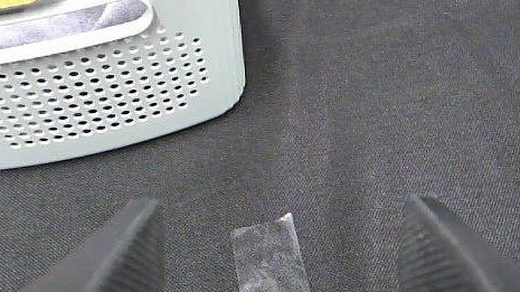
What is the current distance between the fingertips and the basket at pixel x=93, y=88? approx. 281 millimeters
